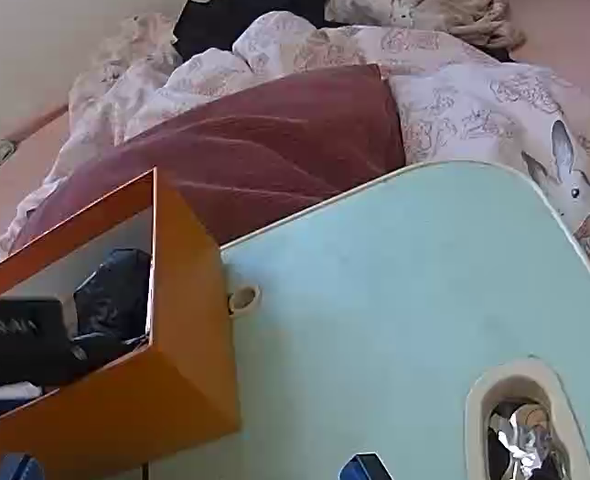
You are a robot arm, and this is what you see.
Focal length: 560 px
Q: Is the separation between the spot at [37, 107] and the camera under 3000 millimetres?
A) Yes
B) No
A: A)
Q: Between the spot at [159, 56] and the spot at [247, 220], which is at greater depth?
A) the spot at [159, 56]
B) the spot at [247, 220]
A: A)
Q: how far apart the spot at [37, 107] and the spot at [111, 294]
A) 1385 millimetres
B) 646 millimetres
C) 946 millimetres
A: A)
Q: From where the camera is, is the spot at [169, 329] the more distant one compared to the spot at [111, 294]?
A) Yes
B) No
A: B)
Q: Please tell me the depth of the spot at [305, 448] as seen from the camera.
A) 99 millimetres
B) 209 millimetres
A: B)
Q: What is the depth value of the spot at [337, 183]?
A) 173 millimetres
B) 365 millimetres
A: B)
